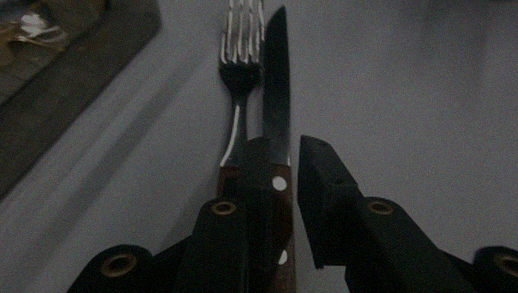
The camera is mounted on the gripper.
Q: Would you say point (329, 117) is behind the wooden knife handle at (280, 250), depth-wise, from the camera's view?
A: Yep.
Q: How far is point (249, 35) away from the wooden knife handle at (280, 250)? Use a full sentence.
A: Taking depth into account, point (249, 35) and the wooden knife handle at (280, 250) are 4.9 inches apart.
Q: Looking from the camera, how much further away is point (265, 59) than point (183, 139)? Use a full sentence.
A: How much farther point (265, 59) is than point (183, 139) from the camera: 1.0 inches.
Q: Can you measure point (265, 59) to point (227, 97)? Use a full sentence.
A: The straight-line distance between point (265, 59) and point (227, 97) is 1.3 inches.
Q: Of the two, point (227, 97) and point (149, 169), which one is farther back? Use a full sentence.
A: Depth comparison of point (227, 97) and point (149, 169): the farther is point (227, 97).
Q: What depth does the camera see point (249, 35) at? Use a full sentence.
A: The distance from the camera to point (249, 35) is 6.7 inches.
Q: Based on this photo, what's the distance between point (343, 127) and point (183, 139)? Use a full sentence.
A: Between point (343, 127) and point (183, 139), the distance is 3.0 inches.
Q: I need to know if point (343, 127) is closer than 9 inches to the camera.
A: Yep.
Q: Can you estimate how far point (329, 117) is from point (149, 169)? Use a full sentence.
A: The direct distance between point (149, 169) and point (329, 117) works out to 3.5 inches.
